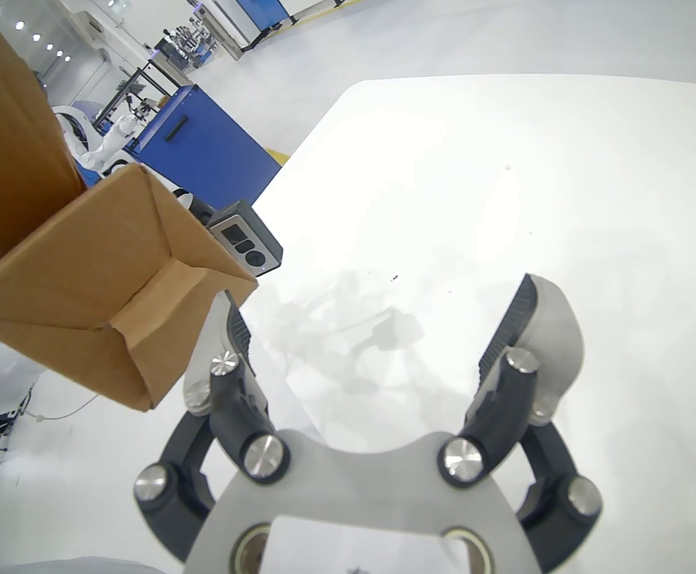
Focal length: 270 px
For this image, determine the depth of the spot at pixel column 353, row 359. Roughly 34.9 cm from the viewpoint.
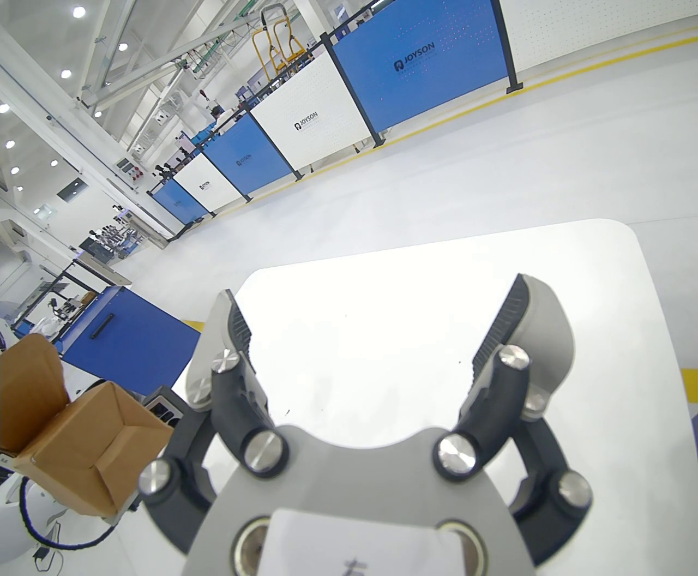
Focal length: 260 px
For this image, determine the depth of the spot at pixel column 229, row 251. Roughly 346.9 cm from the viewpoint.
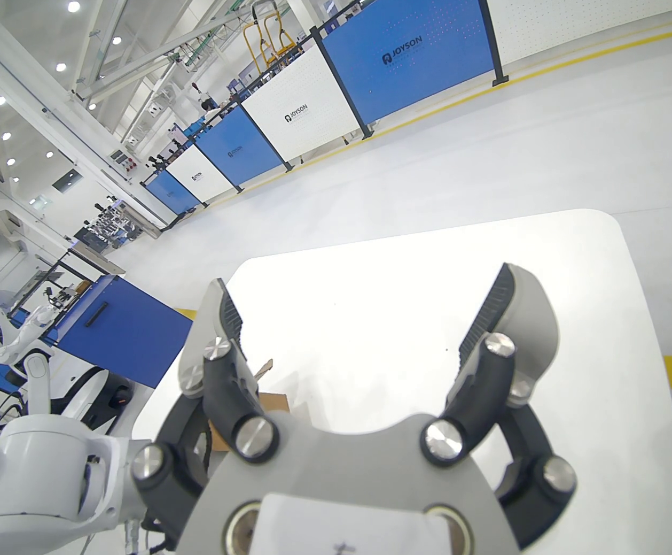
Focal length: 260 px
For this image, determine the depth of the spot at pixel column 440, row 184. Roughly 177.8 cm from the viewpoint.
